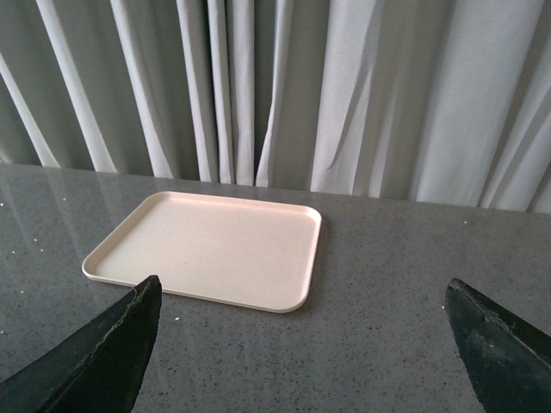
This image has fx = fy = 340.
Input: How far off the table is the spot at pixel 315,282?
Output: 0.0 cm
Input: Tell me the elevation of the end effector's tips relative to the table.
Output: 24.2 cm
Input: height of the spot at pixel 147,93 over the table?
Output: 17.2 cm
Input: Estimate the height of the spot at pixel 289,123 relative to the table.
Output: 12.6 cm
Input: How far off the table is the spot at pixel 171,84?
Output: 18.0 cm
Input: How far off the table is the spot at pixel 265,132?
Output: 11.0 cm
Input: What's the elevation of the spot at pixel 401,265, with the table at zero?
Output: 0.0 cm
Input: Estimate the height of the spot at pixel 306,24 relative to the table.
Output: 27.9 cm
